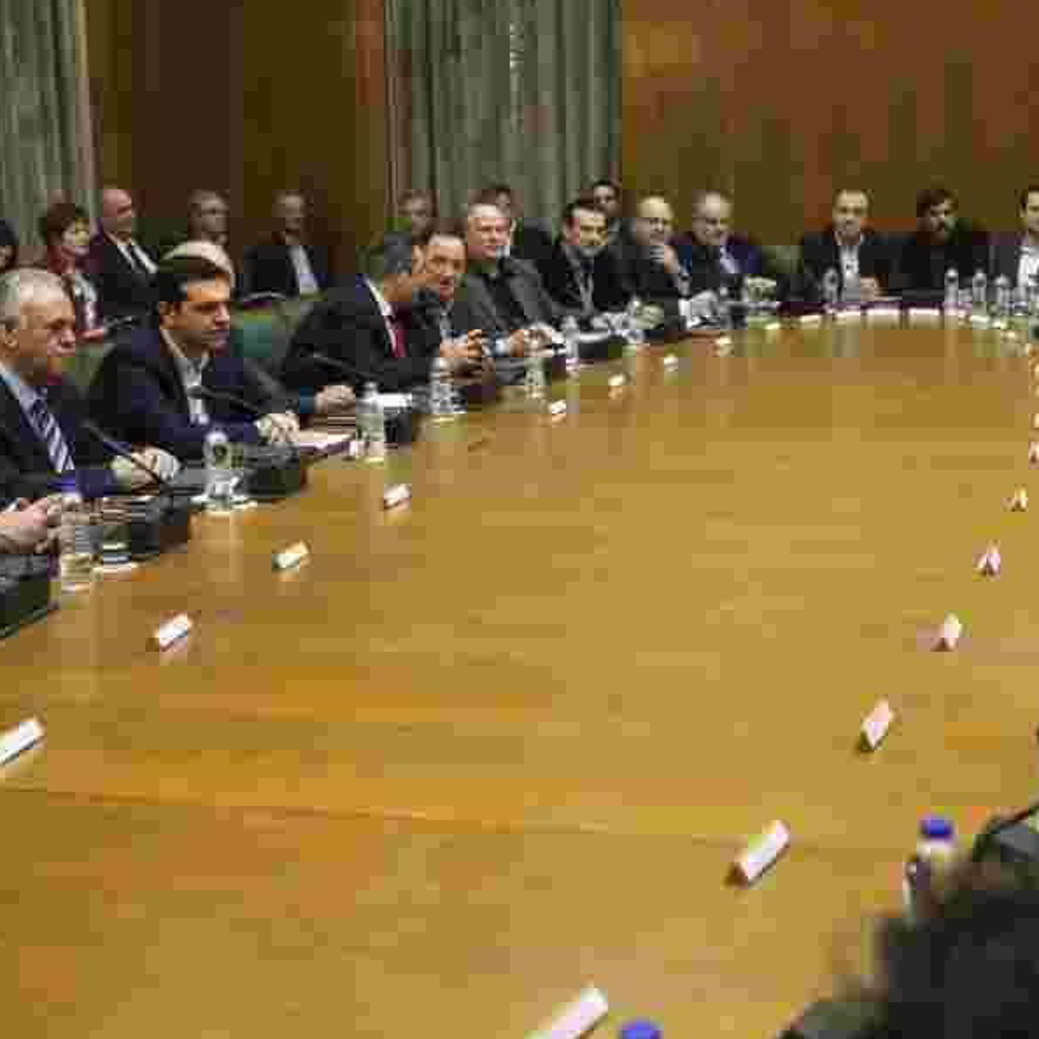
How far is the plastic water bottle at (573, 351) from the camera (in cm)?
671.1
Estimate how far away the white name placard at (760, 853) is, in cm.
218.2
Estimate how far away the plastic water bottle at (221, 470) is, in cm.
428.5
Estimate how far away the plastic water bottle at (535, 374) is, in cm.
621.5
